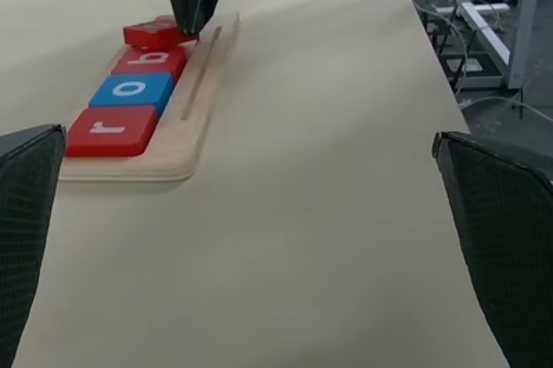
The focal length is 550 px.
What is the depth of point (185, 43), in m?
0.268
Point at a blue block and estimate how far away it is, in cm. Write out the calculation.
Location: (153, 87)
Opposite edges: (101, 85), (170, 95)
Size in pixels = √((170 − 101)² + (95 − 85)²) = 70 px
Actual size ≈ 3.1 cm
Depth = focal length × actual size / size in pixels = 550 × 3.1 / 70 = 24.4 cm
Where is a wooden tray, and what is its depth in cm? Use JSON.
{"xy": [172, 154], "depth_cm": 19.0}
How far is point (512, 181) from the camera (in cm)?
7.5
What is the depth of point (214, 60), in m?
0.253
